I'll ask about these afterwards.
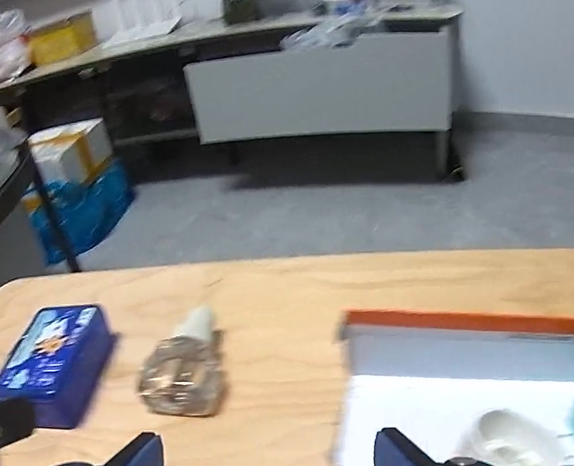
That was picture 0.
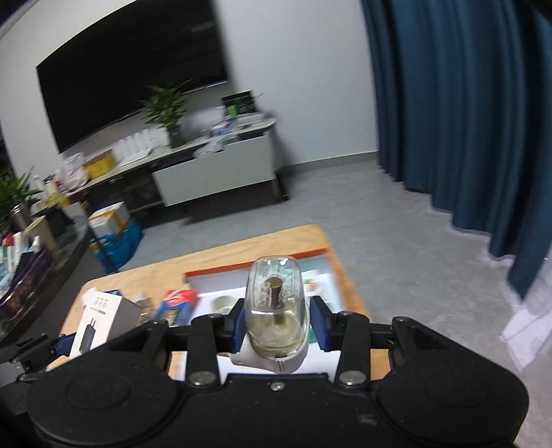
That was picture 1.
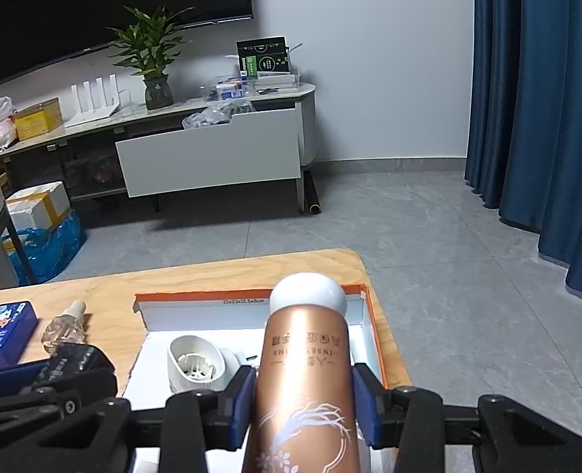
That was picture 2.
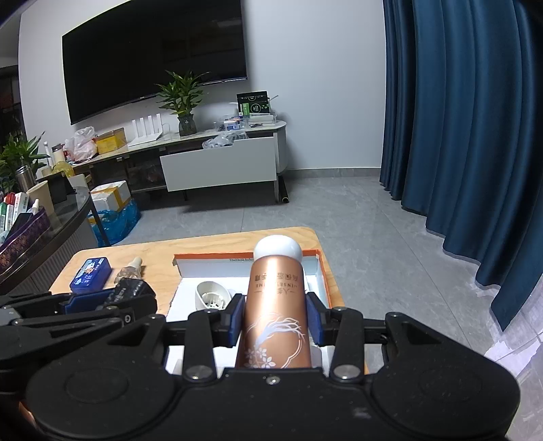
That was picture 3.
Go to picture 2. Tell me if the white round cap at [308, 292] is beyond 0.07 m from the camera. Yes
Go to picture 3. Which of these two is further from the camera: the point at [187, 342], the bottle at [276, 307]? The bottle at [276, 307]
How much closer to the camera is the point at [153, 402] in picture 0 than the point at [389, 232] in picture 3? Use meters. 0.850 m
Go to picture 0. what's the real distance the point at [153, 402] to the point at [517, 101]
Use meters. 1.540 m
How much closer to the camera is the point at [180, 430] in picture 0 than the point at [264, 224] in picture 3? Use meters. 0.995 m
